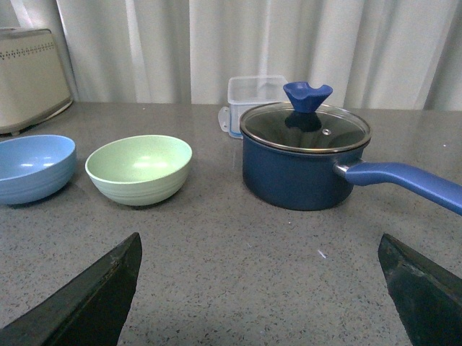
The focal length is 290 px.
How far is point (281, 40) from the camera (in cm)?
66.2
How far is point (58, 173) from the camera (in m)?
0.371
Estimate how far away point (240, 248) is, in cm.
31.2
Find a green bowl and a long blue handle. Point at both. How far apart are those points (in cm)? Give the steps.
Green bowl: pixel (140, 169), depth ≈ 43.3 cm
Long blue handle: pixel (445, 192), depth ≈ 23.6 cm
Offset across the image ≈ 31.5 cm
Depth offset = 43.3 − 23.6 = 19.7 cm
Distance = √(offset across the image² + depth offset²) = √(31.5² + 19.7²) = 37.2 cm
